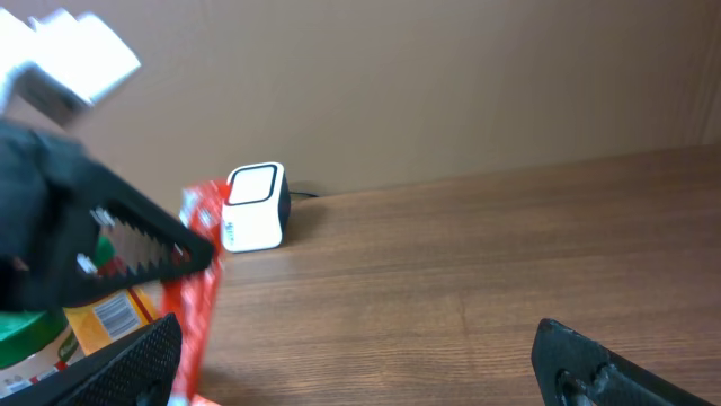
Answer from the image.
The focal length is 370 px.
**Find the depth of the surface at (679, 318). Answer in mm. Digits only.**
301

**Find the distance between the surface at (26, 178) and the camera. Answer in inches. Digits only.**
5.0

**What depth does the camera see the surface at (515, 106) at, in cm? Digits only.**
57.0

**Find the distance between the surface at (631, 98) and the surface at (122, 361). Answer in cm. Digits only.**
70.6

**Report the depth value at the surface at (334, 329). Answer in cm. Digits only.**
35.6

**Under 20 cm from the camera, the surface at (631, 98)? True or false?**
false

